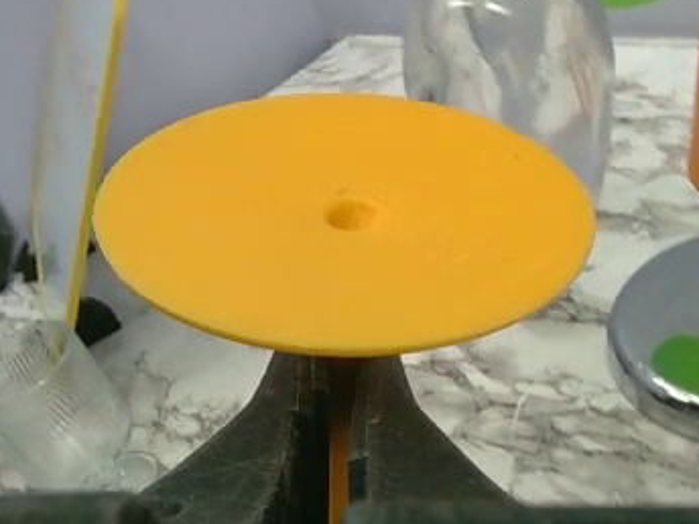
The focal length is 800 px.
[INFO] the spot at column 517, row 411 z-depth: 434 mm
[INFO] depth to the spot at column 200, row 423: 519 mm
[INFO] depth at the spot at column 482, row 403: 448 mm
[INFO] depth to the spot at column 133, row 445: 524 mm
[INFO] the spot at column 104, row 210-to-spot at column 561, row 460 depth gap: 284 mm
